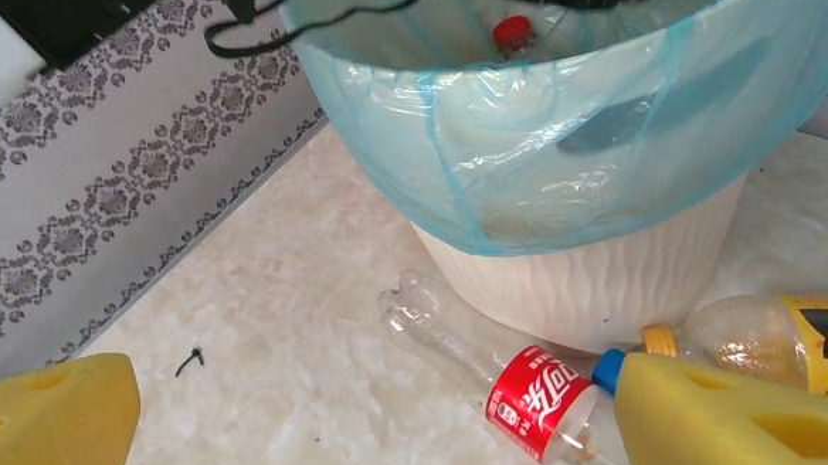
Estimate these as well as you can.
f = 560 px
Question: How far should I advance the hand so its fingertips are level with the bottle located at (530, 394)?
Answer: 184 mm

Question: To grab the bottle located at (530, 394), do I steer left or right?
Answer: Right

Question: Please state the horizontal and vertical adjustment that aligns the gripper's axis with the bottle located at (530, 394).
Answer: Right: 98 mm, then down: 206 mm

